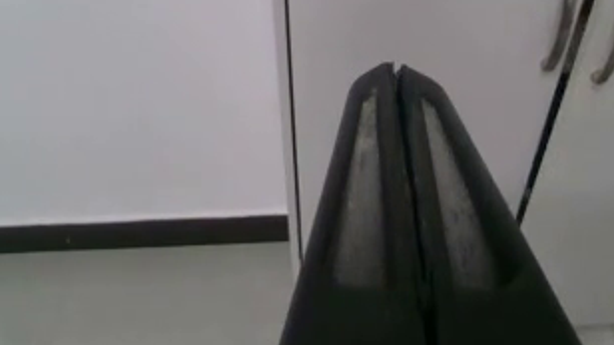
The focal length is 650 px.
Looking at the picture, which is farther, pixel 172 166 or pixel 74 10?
pixel 172 166

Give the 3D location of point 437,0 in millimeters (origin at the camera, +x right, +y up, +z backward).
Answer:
(107, 141, -518)

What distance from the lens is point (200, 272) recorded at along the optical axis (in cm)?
121.2

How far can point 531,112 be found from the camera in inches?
24.82

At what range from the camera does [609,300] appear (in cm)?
93.0

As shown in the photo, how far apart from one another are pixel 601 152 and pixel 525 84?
0.15 meters

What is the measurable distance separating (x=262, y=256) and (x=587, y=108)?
0.73 meters

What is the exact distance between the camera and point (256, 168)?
1.11 m

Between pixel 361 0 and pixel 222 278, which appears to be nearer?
pixel 361 0

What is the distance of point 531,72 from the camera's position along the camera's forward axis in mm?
590

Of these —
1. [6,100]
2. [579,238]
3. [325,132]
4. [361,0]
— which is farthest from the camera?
[6,100]

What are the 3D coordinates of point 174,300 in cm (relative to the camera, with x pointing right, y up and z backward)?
(-23.1, -22.2, -118.2)

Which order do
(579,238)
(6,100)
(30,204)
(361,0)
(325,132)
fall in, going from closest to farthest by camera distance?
1. (361,0)
2. (325,132)
3. (579,238)
4. (6,100)
5. (30,204)

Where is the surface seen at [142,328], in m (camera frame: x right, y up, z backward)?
(-0.279, -0.263, -1.156)

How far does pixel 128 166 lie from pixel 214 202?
0.539 feet

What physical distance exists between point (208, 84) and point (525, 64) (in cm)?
51.6

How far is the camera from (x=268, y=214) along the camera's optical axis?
120.1 cm

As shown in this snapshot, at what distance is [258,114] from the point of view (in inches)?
39.94

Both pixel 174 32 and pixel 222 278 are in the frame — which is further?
pixel 222 278

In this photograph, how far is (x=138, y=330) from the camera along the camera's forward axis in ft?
3.79

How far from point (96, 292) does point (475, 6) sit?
91.4cm

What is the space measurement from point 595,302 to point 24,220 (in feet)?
3.12

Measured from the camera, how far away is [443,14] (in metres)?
0.53
